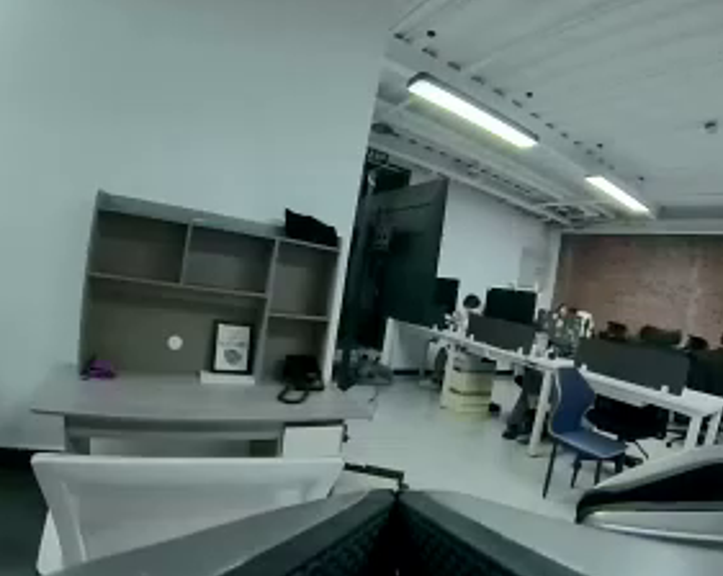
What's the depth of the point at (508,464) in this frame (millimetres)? 2615mm
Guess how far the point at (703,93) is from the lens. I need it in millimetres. 2070mm
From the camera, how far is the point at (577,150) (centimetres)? 359.7cm
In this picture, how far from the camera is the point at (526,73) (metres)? 2.614m
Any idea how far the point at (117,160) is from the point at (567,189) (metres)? 4.755m
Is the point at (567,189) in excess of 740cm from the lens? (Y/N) N
